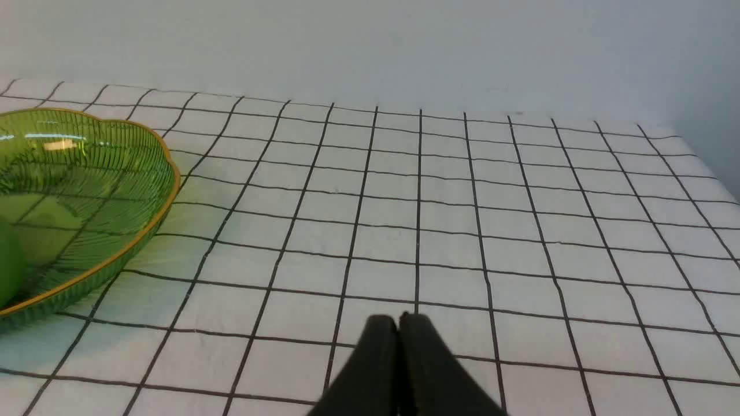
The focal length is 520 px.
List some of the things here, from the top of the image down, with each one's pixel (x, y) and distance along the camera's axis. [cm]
green plastic bowl: [81, 193], 41.2 cm
green round object: [13, 262], 29.6 cm

